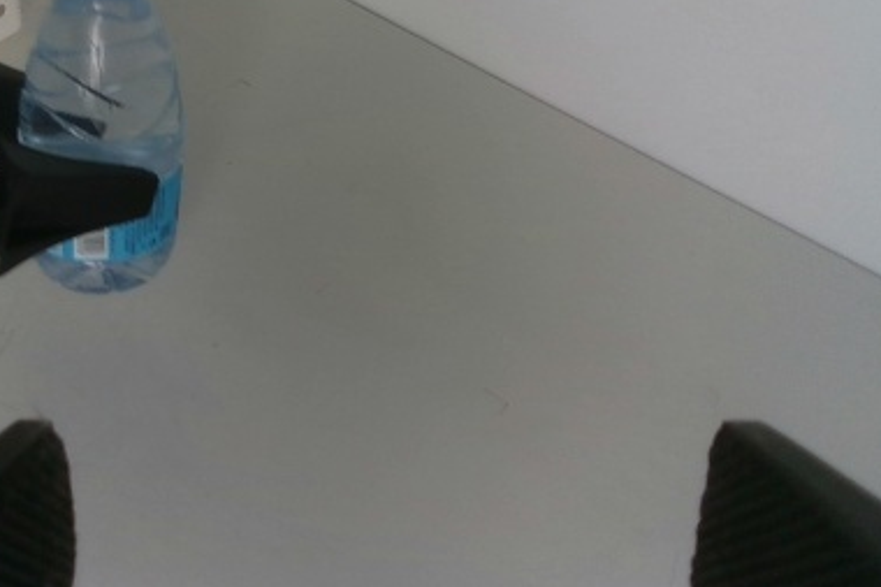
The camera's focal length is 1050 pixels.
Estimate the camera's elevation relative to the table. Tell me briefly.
The lens's height over the table is 42.1 centimeters.
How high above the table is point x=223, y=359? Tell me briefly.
Measured up from the table, point x=223, y=359 is at 0.0 centimeters.
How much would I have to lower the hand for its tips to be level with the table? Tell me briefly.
The fingertips are 31.4 centimeters off the table.
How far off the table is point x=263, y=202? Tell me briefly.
Point x=263, y=202 is 0.0 centimeters above the table.
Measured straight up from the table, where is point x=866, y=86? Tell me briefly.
Measured up from the table, point x=866, y=86 is at 11.3 centimeters.
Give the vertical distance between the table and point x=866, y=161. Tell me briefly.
Relative to the table, the height of point x=866, y=161 is 7.1 centimeters.
